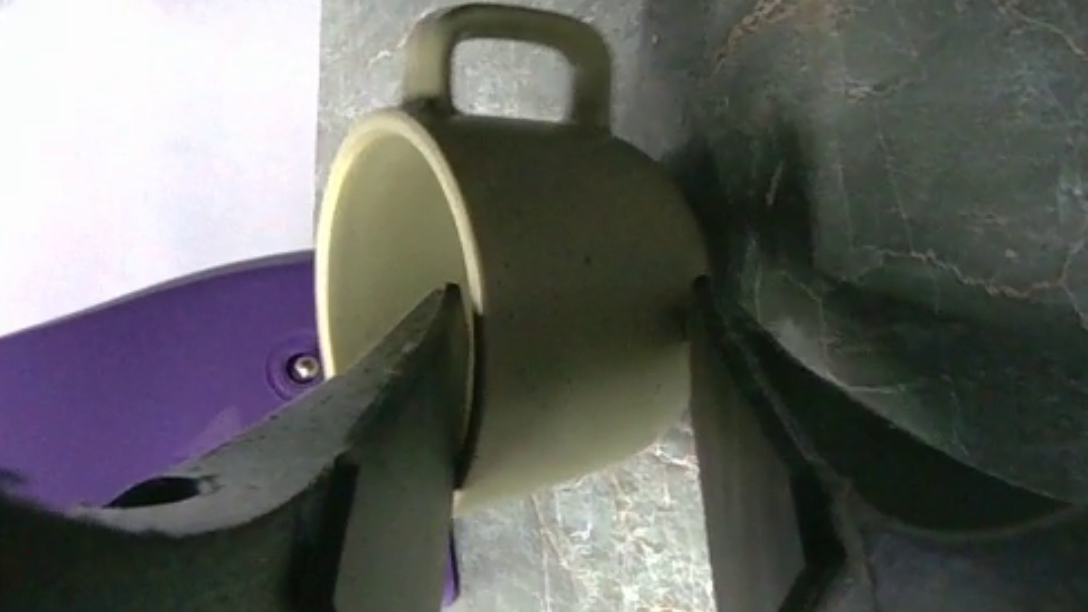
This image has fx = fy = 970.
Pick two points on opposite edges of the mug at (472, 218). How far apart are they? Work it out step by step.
Physical size: about 7.0 cm
Edges: (403, 84), (600, 467)
Size in the image = sqrt((600 - 403)^2 + (467 - 84)^2) = 431 px
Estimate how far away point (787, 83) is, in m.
0.15
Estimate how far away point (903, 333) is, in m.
0.14
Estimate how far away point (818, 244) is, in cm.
14.9
